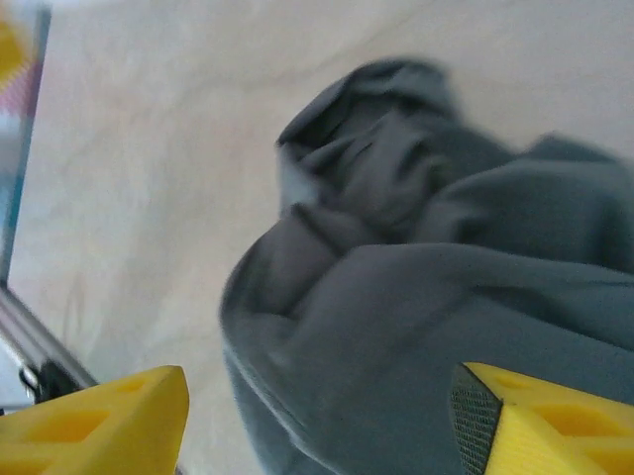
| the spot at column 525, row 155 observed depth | 19 cm |
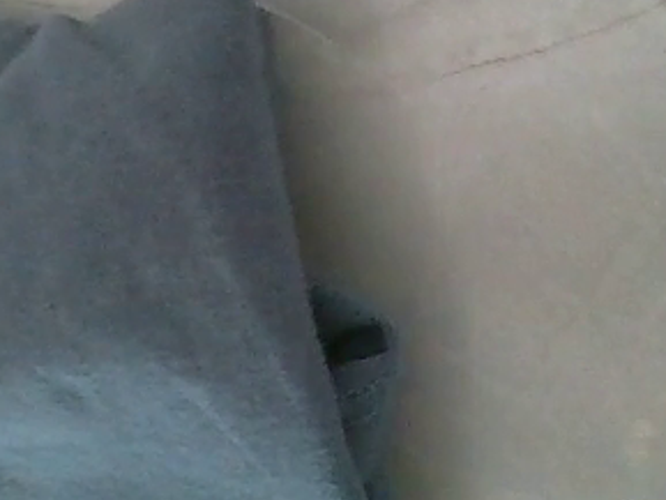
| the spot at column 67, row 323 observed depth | 14 cm |
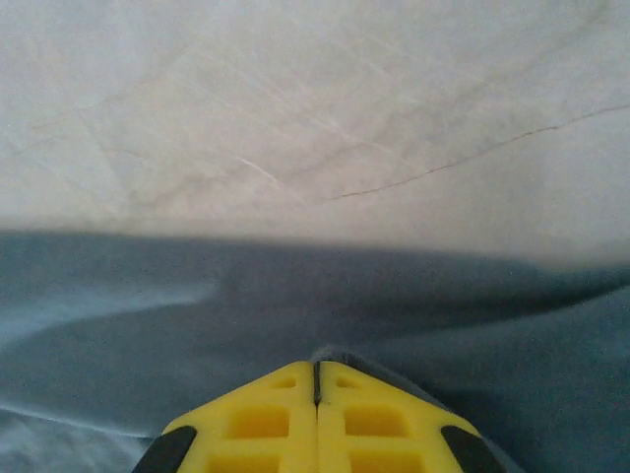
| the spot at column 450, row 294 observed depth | 11 cm |
